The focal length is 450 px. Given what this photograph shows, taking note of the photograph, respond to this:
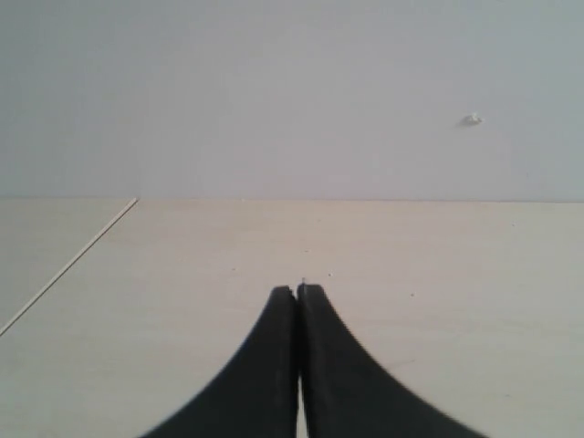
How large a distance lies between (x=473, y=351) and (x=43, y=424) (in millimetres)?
358

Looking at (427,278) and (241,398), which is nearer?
(241,398)

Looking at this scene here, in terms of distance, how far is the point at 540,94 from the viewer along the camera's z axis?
1.910 ft

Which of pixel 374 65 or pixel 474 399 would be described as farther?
pixel 374 65

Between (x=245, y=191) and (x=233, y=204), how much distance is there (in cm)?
2.9

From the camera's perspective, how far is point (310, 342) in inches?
3.43

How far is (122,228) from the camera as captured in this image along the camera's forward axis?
647 mm

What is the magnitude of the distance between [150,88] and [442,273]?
45.8 cm

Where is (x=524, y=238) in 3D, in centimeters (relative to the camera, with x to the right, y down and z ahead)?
(29.1, 5.0, 56.5)

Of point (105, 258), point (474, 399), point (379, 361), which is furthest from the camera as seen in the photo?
point (105, 258)

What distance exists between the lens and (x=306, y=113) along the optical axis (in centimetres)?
62.9

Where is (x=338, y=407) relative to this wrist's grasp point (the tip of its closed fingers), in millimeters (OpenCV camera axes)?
(5, -2, -55)

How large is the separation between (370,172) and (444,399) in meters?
0.37

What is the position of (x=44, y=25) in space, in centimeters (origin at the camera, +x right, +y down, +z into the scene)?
(-33.0, -23.3, 60.9)

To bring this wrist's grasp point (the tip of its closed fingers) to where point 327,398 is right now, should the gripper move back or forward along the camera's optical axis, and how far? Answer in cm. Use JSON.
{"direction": "back", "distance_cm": 5.2}

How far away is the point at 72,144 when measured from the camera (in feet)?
2.28

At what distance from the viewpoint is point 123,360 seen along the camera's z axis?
0.41m

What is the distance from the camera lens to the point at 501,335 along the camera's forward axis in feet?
1.36

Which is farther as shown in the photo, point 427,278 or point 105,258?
point 105,258

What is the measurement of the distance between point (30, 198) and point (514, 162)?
0.76m

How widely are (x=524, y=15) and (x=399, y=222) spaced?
0.29m

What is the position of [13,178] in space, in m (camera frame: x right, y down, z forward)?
(-0.452, -0.033, 0.740)

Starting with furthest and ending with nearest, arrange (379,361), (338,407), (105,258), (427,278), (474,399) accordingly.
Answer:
1. (105,258)
2. (427,278)
3. (379,361)
4. (474,399)
5. (338,407)

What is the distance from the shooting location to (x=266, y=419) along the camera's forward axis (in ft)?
0.20

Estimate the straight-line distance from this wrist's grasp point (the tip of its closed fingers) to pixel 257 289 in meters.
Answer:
0.39

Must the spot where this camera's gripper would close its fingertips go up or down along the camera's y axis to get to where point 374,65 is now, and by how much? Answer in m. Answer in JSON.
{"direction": "up", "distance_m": 0.206}

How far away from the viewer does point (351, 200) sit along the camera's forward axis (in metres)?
0.69
